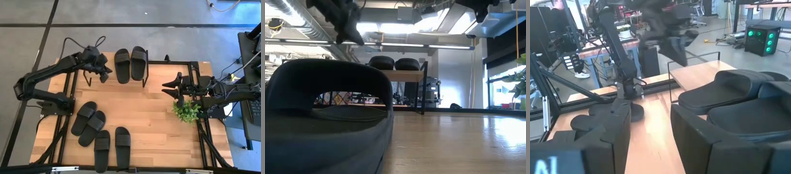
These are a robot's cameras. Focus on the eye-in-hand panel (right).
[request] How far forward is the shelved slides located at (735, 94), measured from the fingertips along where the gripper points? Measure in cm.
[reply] 22.0
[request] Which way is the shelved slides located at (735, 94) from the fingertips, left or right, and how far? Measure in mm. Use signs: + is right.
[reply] 205
